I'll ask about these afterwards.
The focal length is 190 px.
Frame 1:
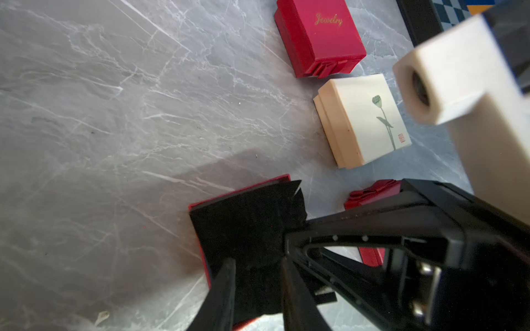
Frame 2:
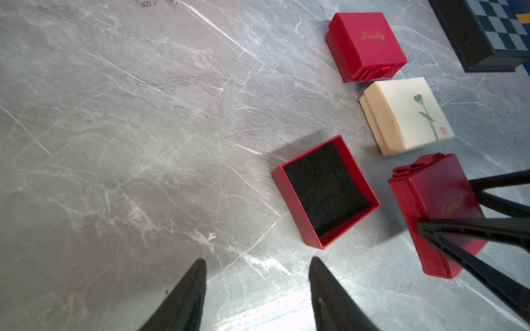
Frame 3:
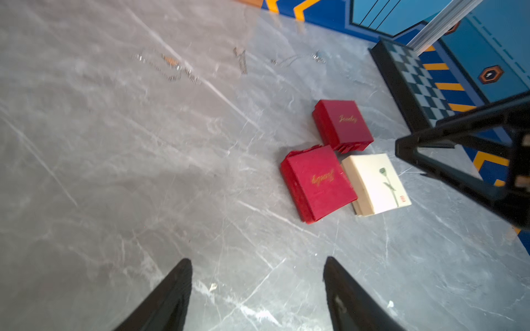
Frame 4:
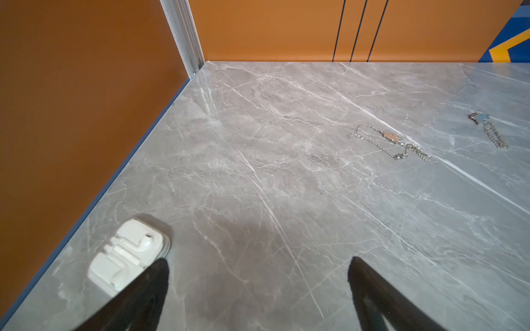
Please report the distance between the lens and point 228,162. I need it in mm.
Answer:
Looks like 253 millimetres.
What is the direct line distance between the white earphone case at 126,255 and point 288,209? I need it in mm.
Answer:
Roughly 164 millimetres in a straight line.
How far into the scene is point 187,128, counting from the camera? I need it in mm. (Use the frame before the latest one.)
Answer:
That's 258 millimetres.
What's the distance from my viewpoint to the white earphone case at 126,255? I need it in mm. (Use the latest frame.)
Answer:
176 millimetres.
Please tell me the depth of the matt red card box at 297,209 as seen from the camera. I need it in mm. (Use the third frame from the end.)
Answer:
Roughly 184 millimetres from the viewpoint.
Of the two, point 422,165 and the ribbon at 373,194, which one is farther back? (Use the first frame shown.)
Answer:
Point 422,165.
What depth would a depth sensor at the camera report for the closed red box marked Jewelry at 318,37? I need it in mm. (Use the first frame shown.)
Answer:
The camera is 194 millimetres from the closed red box marked Jewelry at 318,37.
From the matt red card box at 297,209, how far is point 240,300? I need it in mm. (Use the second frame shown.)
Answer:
approx 93 millimetres
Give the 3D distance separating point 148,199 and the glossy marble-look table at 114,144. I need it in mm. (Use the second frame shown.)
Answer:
It's about 62 millimetres.
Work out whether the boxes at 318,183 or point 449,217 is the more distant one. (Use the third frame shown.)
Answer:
The more distant is point 449,217.
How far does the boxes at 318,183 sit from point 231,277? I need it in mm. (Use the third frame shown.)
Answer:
Around 152 millimetres.
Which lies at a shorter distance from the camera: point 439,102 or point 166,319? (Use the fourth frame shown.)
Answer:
Point 166,319 is the nearer one.
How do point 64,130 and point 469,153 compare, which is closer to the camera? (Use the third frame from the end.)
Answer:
Point 64,130, it seems.
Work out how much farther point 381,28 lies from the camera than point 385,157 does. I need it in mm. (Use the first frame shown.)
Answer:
About 60 millimetres further away.
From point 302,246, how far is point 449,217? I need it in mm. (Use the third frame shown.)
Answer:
Straight line: 357 millimetres.
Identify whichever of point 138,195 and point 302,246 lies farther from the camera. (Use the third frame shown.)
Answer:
It would be point 302,246.
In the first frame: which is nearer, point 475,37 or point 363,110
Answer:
Point 475,37 is the nearer one.
